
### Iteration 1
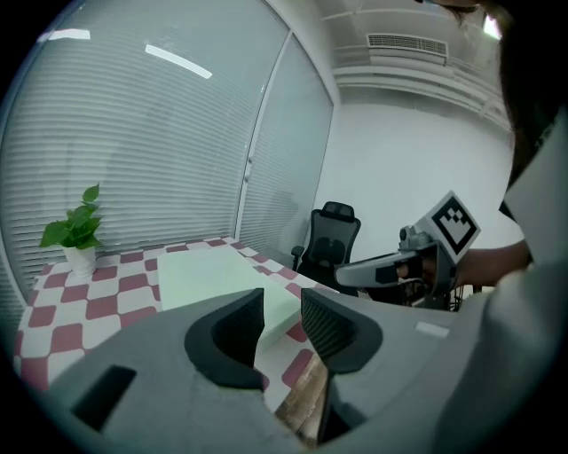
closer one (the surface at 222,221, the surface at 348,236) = the surface at 222,221

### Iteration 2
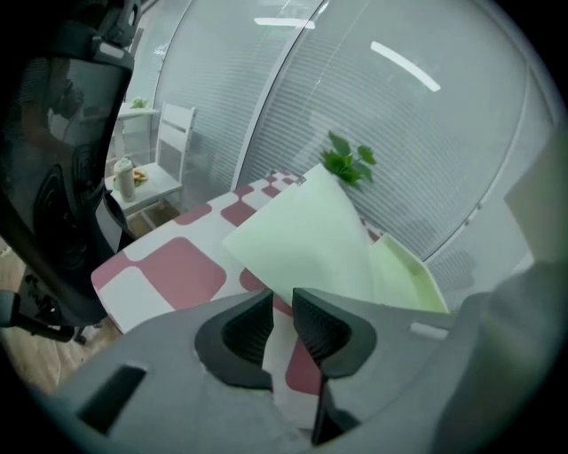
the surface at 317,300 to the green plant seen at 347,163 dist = 409 mm
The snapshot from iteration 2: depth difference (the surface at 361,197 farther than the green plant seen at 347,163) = 160 mm
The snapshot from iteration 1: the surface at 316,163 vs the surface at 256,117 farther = the surface at 316,163
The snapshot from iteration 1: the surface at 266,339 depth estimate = 180 mm
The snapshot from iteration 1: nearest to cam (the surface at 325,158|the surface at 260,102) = the surface at 260,102
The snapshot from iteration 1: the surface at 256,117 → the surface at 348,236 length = 1302 mm
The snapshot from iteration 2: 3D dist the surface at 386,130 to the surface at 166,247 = 690 mm
